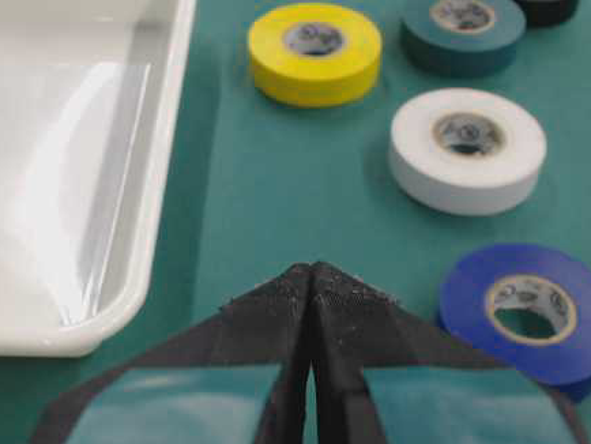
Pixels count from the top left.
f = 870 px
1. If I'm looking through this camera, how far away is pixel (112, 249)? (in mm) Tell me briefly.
About 396 millimetres from the camera.
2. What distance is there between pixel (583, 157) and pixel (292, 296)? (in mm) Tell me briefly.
360 millimetres or so.
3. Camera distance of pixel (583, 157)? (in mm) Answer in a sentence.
I'd say 455 millimetres.
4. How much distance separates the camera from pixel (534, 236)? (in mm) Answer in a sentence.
It's 413 millimetres away.
